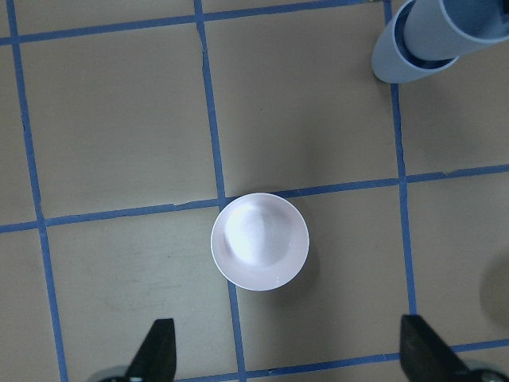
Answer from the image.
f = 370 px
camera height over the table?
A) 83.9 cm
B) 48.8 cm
B)
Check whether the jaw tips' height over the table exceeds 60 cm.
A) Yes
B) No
B)
